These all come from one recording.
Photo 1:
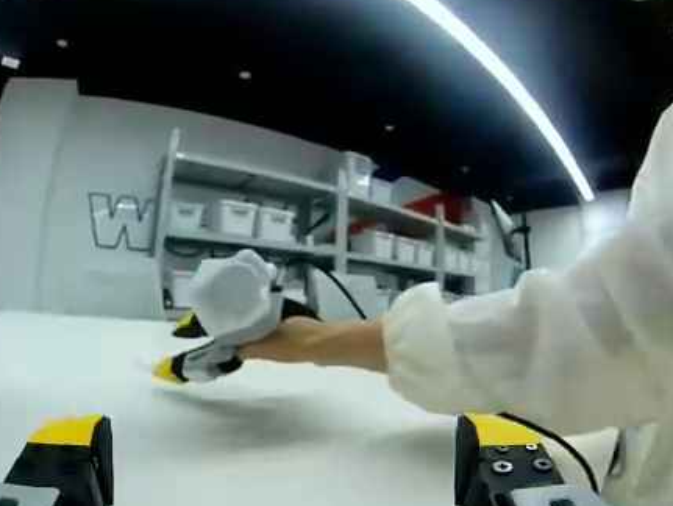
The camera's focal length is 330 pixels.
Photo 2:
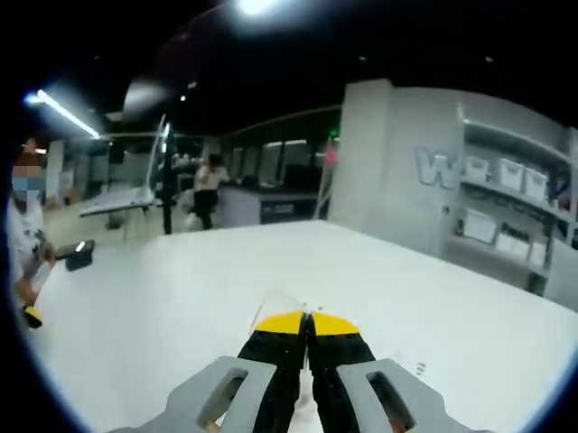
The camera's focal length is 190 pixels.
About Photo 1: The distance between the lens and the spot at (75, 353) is 40.4 cm.
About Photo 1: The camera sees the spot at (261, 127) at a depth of 356.2 cm.
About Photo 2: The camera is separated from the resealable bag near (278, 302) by 32.4 cm.
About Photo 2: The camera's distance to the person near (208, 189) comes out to 270.8 cm.
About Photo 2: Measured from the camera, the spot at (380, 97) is 216.8 cm away.
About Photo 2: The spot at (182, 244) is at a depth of 49.0 cm.
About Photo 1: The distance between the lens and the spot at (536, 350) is 20.6 cm.
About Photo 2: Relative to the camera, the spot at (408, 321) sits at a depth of 28.4 cm.
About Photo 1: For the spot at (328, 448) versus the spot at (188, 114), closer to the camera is the spot at (328, 448).
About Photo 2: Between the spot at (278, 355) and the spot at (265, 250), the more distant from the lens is the spot at (265, 250).
